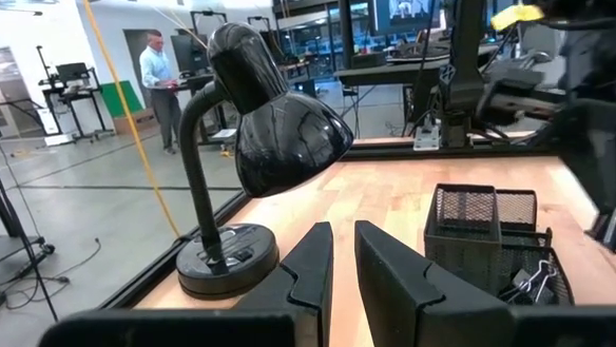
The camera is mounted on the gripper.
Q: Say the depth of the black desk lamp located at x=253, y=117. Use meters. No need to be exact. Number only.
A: 0.32
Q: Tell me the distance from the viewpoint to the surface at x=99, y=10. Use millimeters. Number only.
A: 5049
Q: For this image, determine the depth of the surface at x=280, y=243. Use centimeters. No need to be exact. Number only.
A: 48
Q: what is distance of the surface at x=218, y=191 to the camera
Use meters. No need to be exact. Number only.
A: 3.03
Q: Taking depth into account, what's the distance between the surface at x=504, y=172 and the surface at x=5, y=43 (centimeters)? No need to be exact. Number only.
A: 661
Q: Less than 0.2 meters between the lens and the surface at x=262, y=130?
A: no
